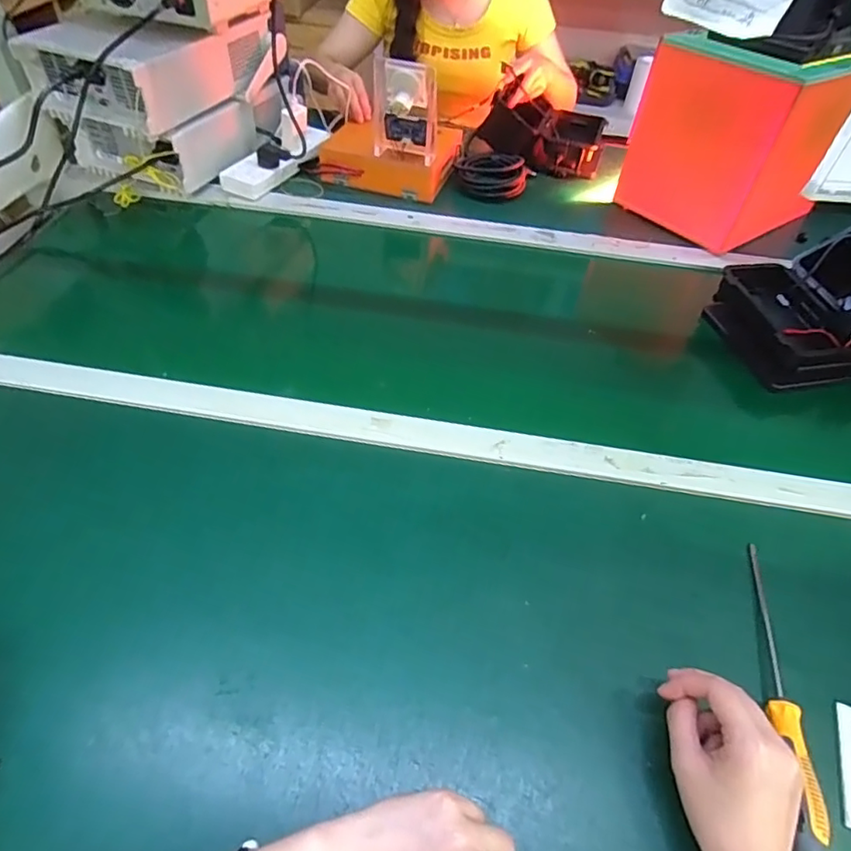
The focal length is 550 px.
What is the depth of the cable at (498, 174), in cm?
98.3
